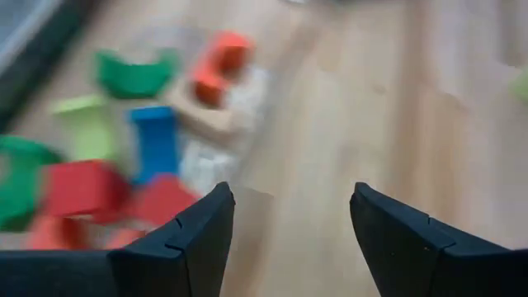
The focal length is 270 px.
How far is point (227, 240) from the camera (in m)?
0.093
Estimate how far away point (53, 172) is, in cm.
17.4
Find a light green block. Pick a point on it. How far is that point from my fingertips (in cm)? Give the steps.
Where the fingertips would meet: at (291, 197), depth: about 11.0 cm
Light green block: at (83, 115), depth: about 19.4 cm
Ahead = object depth - fingertip depth = 19.4 - 11.0 = 8.4 cm
Right of the fingertips: about -14.4 cm
Down from the fingertips: about -4.5 cm
Total distance = sqrt(ahead^2 + right^2 + down^2) = sqrt(8.4^2 + (-14.4)^2 + (-4.5)^2) = 17.3 cm
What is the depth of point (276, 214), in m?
0.225
